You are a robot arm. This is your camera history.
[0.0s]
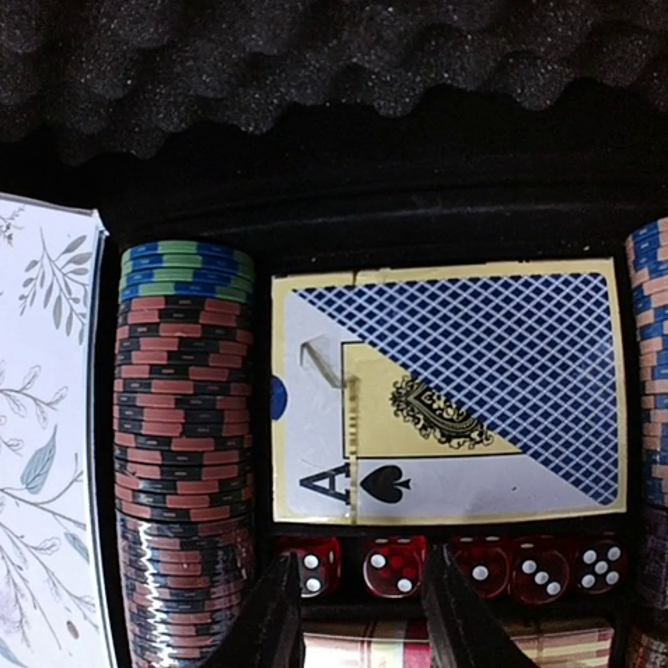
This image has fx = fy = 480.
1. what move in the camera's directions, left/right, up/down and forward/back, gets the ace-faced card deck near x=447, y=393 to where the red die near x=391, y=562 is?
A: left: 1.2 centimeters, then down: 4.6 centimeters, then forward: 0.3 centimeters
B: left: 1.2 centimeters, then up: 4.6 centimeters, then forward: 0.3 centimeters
A: left: 1.2 centimeters, then down: 4.6 centimeters, then forward: 0.3 centimeters
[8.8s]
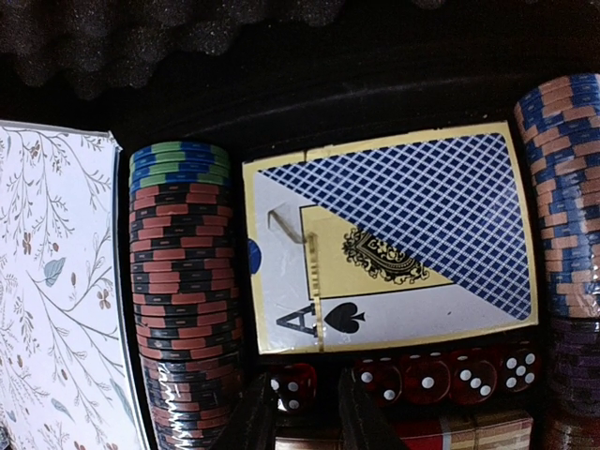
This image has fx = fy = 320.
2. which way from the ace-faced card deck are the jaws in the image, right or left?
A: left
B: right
A: left
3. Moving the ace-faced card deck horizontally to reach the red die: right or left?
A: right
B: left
B: left
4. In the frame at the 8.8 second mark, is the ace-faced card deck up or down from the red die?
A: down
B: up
B: up
